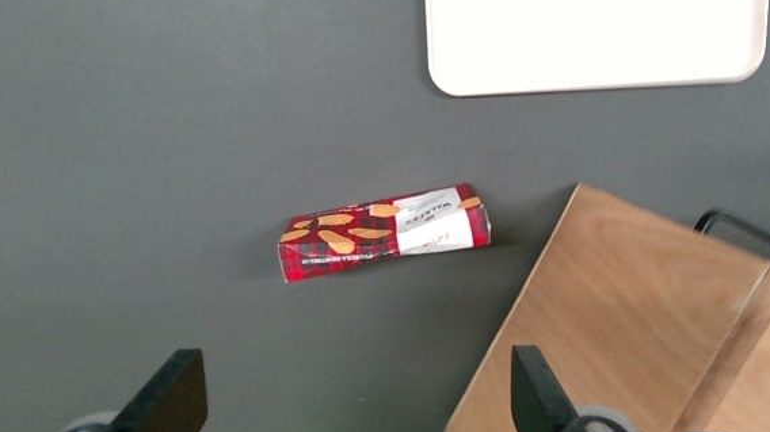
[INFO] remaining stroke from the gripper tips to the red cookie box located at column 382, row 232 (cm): 37.6
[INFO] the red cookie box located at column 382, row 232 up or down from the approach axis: down
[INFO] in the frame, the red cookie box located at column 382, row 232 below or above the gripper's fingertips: above
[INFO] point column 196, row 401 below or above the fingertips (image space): below
